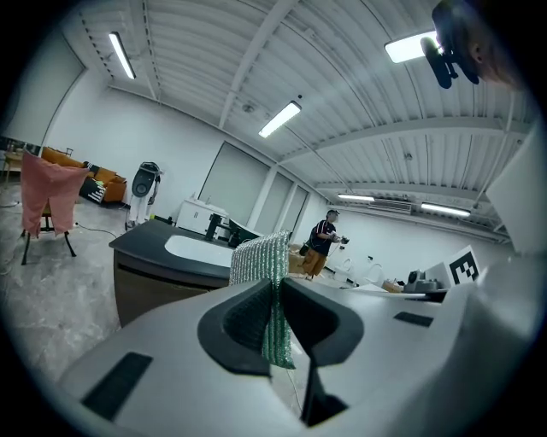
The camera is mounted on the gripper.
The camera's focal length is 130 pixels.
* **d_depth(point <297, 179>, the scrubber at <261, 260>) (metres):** 4.17
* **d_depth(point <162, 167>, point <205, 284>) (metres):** 1.91
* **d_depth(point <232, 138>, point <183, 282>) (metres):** 2.70
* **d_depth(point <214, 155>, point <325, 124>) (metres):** 1.11
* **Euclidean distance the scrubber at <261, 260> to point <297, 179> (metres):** 4.46
